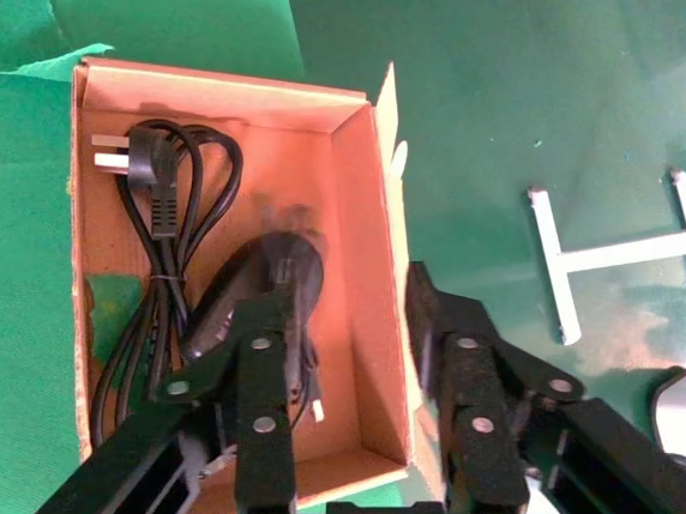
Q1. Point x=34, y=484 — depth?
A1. About 26.2 centimetres.

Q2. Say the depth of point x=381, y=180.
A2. 34.8 centimetres.

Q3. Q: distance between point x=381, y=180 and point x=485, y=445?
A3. They're about 27.4 centimetres apart.

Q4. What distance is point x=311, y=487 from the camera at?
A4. I'd say 31.3 centimetres.

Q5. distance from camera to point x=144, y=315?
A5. Approximately 29.2 centimetres.

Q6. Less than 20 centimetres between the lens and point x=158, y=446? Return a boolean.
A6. true

